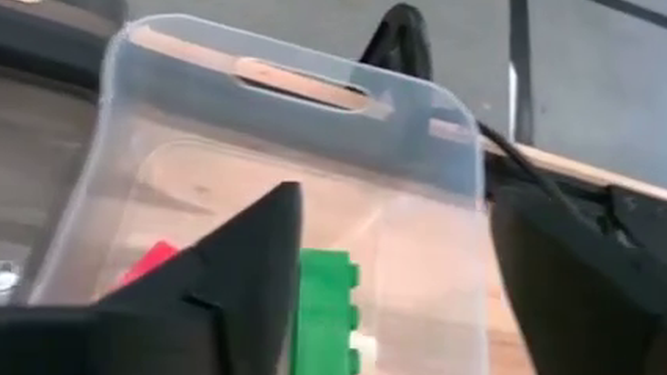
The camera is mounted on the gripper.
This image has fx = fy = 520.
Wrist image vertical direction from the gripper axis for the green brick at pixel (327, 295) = Down.
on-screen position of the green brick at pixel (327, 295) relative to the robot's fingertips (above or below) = Below.
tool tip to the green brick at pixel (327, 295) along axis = 65 millimeters.
